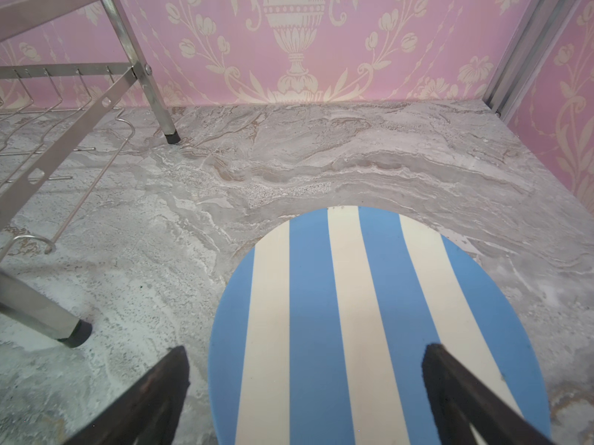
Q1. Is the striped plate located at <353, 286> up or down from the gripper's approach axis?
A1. The gripper should go down.

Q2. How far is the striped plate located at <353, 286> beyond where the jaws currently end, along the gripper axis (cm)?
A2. Estimated 8.8 cm.

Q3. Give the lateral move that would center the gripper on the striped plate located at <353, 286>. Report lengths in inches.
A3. 1.5 in right or so.

